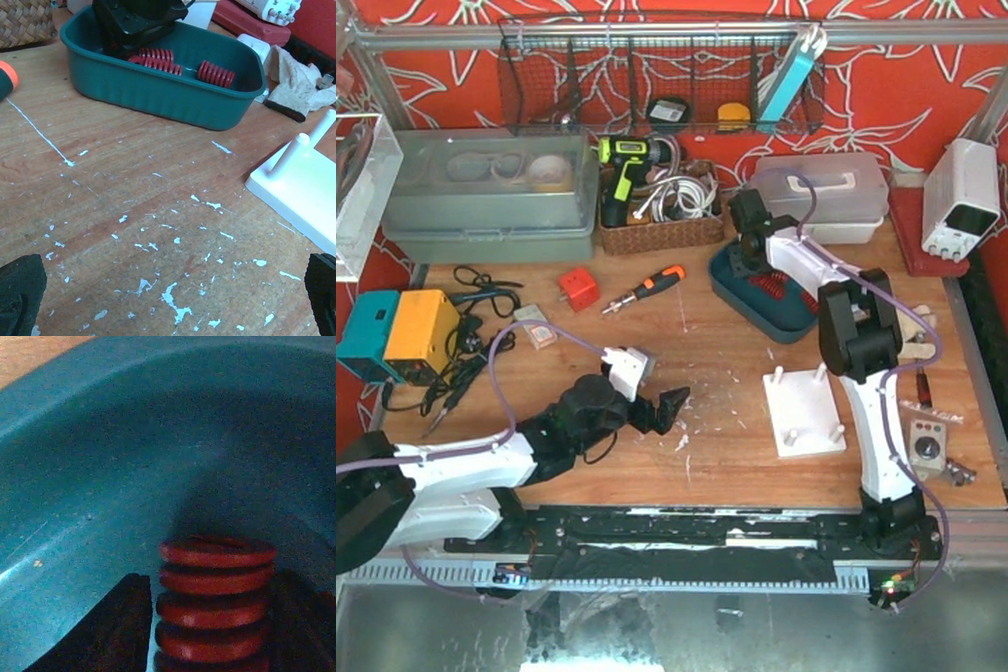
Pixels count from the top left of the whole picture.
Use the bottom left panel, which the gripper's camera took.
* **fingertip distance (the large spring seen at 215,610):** 15 mm.
